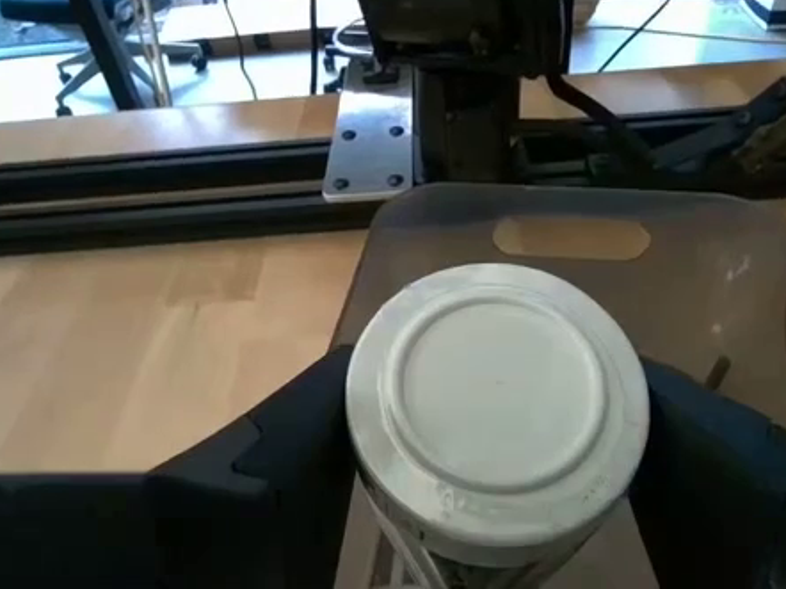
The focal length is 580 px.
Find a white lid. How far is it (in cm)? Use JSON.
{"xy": [500, 392], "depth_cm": 8.1}
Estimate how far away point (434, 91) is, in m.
0.284
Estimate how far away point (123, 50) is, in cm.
186.5
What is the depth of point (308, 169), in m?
0.348
